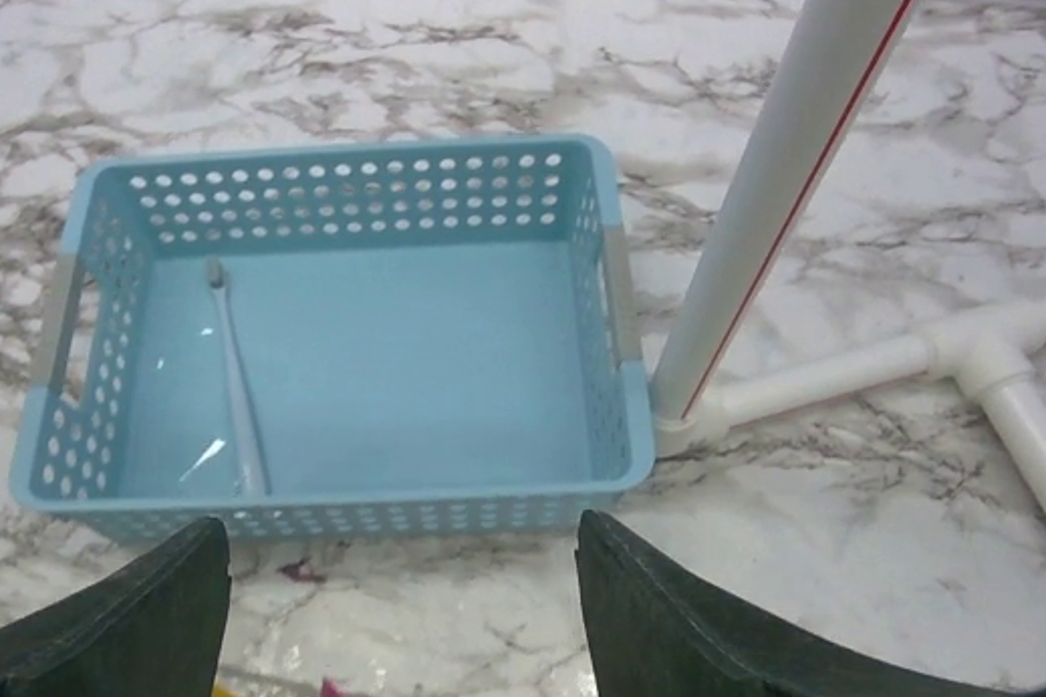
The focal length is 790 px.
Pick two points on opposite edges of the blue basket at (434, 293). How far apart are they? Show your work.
Actual size ~ 29.4 cm
Opposite edges: (35, 360), (633, 326)
Apparent size = sqrt((633 - 35)**2 + (360 - 326)**2) = 599 px
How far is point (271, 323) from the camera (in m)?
0.487
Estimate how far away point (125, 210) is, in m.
0.464
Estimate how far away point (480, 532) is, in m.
0.426
